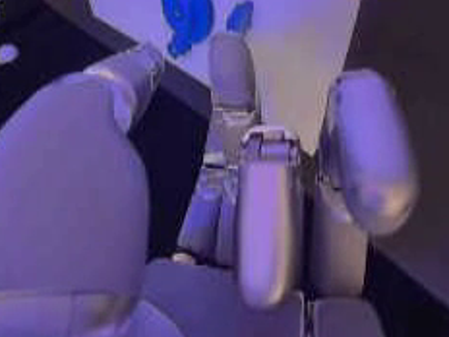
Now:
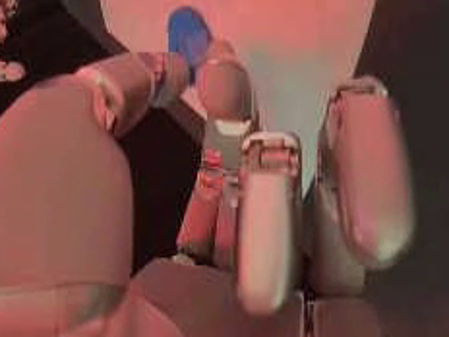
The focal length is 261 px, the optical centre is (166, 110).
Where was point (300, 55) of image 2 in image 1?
out of view
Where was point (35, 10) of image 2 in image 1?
[19, 14]
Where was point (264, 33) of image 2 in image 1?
out of view
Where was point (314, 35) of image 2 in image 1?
out of view
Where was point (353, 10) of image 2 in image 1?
out of view
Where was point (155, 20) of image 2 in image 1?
out of view
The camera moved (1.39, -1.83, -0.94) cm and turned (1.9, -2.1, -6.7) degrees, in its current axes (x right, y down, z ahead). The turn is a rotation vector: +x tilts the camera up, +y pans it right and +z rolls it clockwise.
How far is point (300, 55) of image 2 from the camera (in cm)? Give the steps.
Same point in image 1: out of view, so can't triangulate
Depth by eye: about 16.2 cm
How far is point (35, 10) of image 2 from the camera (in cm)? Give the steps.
Same point in image 1: (19, 14)
Lens distortion: too large to triangulate
Depth by eye: about 137.9 cm
